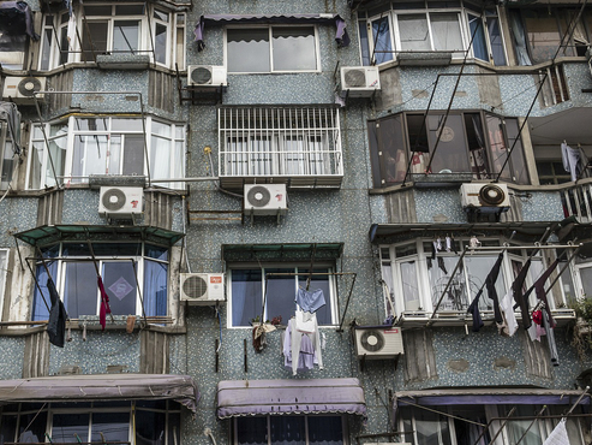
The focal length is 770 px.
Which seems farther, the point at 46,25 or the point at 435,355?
the point at 46,25

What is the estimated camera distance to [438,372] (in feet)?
49.1

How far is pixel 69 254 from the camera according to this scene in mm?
15519

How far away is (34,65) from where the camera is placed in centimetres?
1787

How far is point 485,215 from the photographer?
1641cm

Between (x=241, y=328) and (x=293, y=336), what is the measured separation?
149cm

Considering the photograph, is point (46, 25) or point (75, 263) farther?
point (46, 25)

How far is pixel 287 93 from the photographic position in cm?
1806

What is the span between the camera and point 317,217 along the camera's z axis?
1661 centimetres

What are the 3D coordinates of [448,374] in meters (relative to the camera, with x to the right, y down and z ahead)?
(2.88, 2.88, 14.96)

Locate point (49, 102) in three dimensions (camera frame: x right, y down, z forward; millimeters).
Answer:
(-5577, -2713, 17142)

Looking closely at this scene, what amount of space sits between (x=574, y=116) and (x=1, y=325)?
13354 mm

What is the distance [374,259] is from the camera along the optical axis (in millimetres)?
16253

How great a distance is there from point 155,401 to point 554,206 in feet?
30.4

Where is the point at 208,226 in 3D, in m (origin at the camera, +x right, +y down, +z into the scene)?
(-1.86, 0.09, 16.34)

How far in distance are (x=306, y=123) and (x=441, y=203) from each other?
11.9 ft

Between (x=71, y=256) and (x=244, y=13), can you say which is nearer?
(x=71, y=256)

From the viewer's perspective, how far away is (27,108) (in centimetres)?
1721

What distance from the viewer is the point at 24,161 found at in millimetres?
16729

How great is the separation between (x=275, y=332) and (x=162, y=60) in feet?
24.0

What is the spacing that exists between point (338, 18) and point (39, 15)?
728 cm
